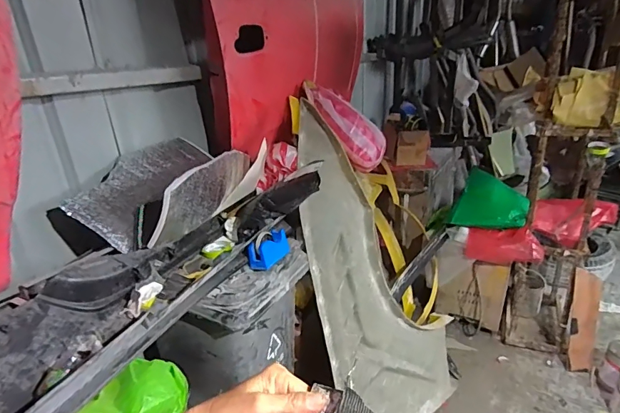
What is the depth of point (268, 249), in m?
1.37
